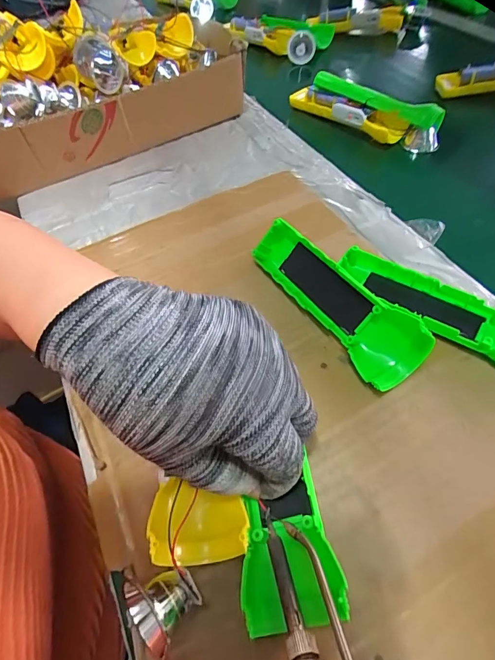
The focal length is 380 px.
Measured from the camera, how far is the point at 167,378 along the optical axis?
0.516 ft

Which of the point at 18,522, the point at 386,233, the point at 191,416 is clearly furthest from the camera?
the point at 386,233

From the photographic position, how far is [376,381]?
258mm

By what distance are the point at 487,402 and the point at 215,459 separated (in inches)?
7.57

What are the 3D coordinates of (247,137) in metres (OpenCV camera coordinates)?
(-0.001, -0.247, 0.480)

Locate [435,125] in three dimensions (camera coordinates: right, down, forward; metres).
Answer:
(0.213, -0.232, 0.423)

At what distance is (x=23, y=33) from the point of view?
423mm

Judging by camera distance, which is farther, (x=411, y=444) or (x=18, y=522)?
(x=411, y=444)

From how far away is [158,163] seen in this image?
17.94 inches

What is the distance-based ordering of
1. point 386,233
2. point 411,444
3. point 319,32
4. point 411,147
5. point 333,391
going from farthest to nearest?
1. point 319,32
2. point 411,147
3. point 386,233
4. point 333,391
5. point 411,444

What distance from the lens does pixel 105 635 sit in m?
0.274

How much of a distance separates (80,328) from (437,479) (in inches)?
8.58

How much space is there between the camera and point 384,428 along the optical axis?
0.251 metres

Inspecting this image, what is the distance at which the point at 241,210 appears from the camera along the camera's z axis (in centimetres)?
38.3

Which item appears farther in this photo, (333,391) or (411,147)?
(411,147)

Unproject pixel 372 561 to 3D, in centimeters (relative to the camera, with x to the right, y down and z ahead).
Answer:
(6.8, 12.5, 21.2)

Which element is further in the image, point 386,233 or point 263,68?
point 263,68

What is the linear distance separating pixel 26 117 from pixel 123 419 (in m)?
0.408

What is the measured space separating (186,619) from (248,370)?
144mm

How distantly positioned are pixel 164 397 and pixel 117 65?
444mm

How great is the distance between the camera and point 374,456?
243 mm

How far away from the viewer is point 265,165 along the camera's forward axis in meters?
0.436

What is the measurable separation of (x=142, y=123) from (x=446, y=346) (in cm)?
41.7
